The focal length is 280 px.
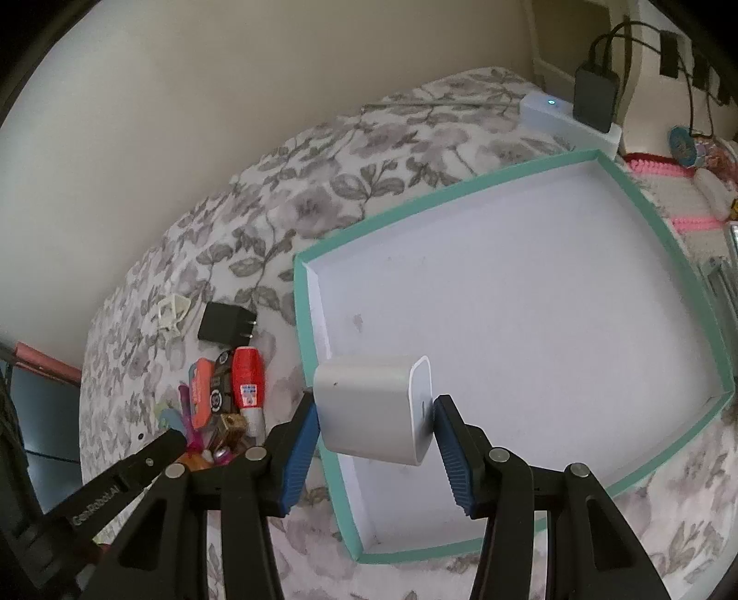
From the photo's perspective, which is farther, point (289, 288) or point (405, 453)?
point (289, 288)

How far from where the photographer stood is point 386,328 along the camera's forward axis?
0.663 ft

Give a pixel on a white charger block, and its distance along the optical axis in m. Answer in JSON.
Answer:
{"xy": [365, 406], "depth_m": 0.097}

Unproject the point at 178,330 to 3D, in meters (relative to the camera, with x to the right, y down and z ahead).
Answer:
(-0.253, 0.007, 0.304)

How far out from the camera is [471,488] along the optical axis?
6.5 centimetres

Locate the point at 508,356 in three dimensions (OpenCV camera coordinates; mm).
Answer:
(85, 20, 165)

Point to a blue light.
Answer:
(551, 102)

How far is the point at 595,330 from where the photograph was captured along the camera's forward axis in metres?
0.15

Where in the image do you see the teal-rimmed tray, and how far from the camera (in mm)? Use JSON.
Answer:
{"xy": [508, 177], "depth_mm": 185}

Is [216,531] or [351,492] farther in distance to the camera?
[216,531]

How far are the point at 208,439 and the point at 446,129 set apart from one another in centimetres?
41.5

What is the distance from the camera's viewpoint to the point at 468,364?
0.17 metres

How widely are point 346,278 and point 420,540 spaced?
0.20 meters

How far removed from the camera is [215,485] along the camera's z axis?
6.4 centimetres

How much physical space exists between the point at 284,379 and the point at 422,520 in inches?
5.96

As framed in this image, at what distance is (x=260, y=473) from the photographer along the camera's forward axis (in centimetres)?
6.8

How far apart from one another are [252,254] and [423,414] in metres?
0.27

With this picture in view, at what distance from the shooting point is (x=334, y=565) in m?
0.16

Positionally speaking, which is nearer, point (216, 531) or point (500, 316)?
point (500, 316)

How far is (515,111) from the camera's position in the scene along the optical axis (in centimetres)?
23.3
